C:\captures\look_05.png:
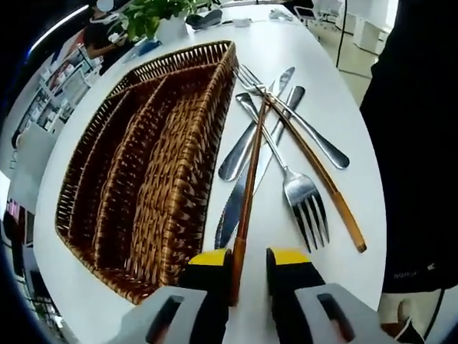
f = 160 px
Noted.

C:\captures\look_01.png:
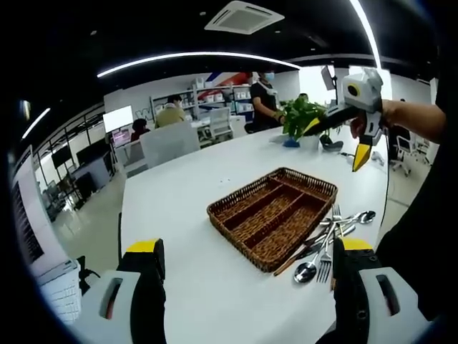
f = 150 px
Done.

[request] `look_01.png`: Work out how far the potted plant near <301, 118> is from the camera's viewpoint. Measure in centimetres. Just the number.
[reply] 78.1
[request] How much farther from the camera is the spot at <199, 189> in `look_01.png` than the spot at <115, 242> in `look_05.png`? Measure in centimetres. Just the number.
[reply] 49.0
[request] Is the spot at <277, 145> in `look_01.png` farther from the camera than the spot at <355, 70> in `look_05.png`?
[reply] No
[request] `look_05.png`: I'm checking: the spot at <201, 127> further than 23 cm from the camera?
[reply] No
